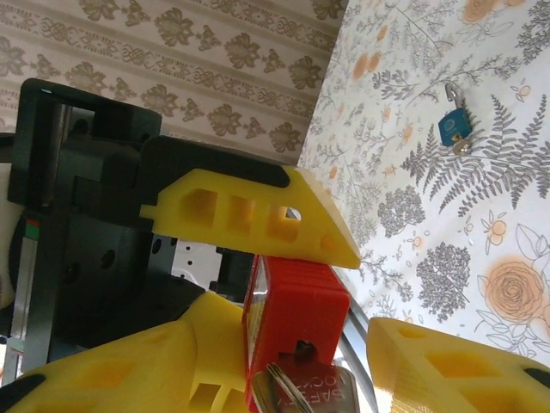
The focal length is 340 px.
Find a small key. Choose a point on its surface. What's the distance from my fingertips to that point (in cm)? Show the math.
Where the fingertips would meet: pixel (281, 334), depth ~ 9.3 cm
Small key: pixel (314, 386), depth ~ 7.5 cm
Ahead = object depth - fingertip depth = 7.5 - 9.3 = -1.8 cm
Right of the fingertips ~ 0.7 cm
Down from the fingertips ~ 0.5 cm
Straight-line distance = sqrt(ahead**2 + right**2 + down**2) = sqrt((-1.8)**2 + 0.7**2 + 0.5**2) = 2.0 cm
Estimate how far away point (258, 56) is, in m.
0.679
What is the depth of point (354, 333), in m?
0.371
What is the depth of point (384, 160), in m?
0.390
